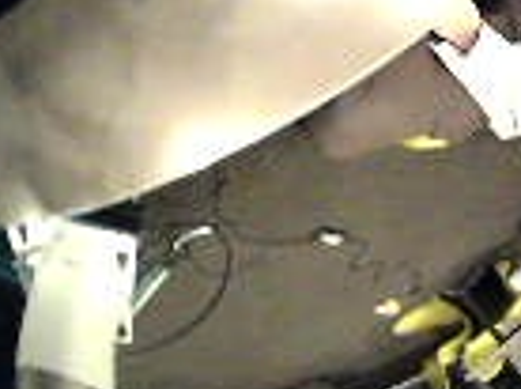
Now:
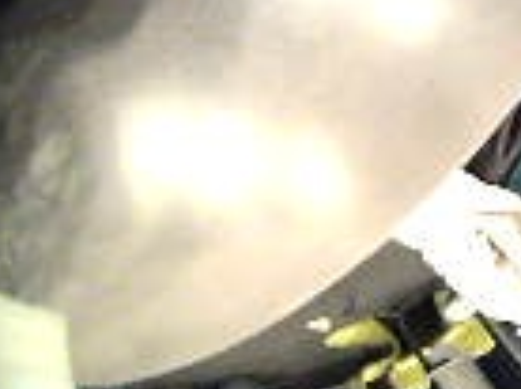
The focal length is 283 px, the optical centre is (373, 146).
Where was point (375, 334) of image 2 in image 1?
[445, 314]
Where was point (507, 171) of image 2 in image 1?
out of view
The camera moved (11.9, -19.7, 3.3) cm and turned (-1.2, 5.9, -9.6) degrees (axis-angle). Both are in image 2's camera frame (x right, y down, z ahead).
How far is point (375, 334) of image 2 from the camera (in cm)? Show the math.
Match in image 1: (445, 314)
Lens distortion: too large to triangulate
Depth ≈ 216.9 cm
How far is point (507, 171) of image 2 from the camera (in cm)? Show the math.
Match in image 1: out of view, so can't triangulate
Depth ≈ 44.4 cm
